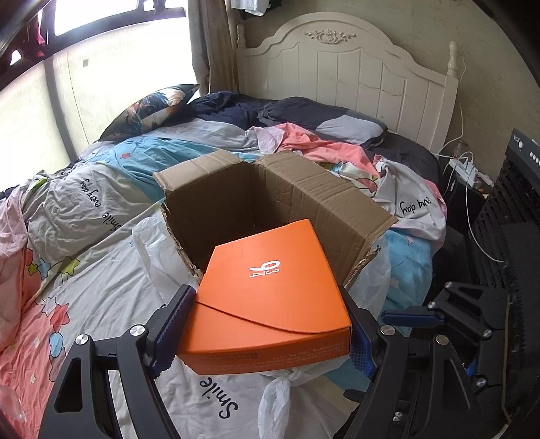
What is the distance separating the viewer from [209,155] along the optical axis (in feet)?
1.205

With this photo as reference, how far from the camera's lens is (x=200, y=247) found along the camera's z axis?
36.8 cm

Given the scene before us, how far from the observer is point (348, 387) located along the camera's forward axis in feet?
0.704

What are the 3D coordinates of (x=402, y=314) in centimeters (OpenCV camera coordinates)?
(11.4, 7.8, 14.0)

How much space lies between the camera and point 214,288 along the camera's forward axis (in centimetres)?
11.0

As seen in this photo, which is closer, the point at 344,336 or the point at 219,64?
the point at 344,336

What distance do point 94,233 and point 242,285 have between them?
0.520 m

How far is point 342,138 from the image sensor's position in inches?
31.72

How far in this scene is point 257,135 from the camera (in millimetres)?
727

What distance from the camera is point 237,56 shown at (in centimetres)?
125.5

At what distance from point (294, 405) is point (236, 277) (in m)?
0.239

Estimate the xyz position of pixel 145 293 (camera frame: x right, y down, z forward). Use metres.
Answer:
(-0.231, 0.134, 0.327)

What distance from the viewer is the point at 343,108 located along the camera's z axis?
0.998 m

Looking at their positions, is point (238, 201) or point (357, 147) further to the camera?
point (357, 147)

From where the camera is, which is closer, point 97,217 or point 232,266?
point 232,266

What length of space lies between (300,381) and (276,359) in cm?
21.5

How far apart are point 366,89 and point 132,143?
3.752 ft

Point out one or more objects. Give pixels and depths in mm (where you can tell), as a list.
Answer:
- power strip (465,168)
- white headboard (345,73): 930 mm
- rumpled patterned quilt (98,272): 355 mm
- black fan (510,221)
- flat orange box (270,299): 94 mm
- open cardboard box (270,200): 362 mm
